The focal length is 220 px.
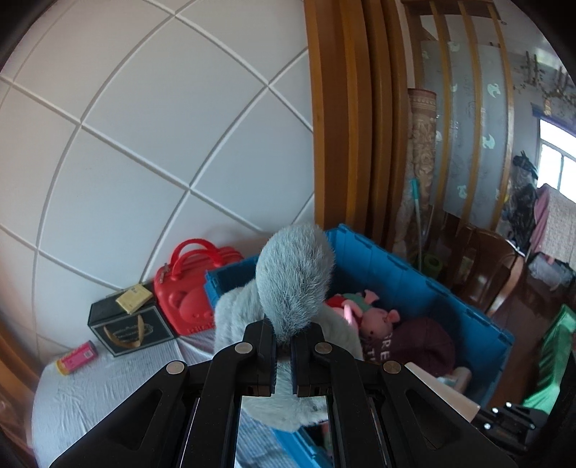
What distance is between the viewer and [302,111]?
2.338 feet

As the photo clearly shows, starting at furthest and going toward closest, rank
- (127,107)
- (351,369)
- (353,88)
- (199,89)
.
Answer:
(353,88)
(199,89)
(127,107)
(351,369)

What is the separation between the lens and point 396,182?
3.033 feet

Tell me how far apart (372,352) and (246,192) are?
623mm

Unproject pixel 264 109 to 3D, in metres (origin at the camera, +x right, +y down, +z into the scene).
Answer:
(-0.064, -0.452, 0.642)

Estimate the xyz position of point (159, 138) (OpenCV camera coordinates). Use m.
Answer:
(-0.360, -0.309, 0.517)

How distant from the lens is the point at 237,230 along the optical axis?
790 mm

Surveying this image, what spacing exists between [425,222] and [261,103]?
1.141m

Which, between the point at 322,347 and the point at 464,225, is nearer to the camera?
the point at 322,347

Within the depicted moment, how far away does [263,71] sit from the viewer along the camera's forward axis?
0.569m

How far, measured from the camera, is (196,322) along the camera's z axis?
0.644 meters

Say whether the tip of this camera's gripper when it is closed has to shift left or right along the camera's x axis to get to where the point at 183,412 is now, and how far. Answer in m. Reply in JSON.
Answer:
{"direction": "left", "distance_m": 0.031}

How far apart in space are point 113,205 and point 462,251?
1.505 meters

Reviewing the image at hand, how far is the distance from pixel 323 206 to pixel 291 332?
0.757 meters

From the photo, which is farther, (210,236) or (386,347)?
(210,236)

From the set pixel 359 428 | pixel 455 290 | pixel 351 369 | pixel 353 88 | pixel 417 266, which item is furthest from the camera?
pixel 417 266

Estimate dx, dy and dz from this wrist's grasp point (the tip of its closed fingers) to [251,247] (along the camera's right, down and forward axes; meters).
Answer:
(-0.125, -0.029, 0.724)

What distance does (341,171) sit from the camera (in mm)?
775

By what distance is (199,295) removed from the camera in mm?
604

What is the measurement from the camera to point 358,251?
1.952 feet

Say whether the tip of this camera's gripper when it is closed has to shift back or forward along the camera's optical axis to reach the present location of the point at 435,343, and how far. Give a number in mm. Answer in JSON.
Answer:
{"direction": "forward", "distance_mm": 154}

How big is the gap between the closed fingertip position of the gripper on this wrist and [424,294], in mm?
437

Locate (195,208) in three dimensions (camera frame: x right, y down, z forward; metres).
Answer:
(-0.287, -0.120, 0.674)

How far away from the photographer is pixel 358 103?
624 mm

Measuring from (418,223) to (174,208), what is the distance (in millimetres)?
1203

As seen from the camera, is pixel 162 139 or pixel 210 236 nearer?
pixel 162 139
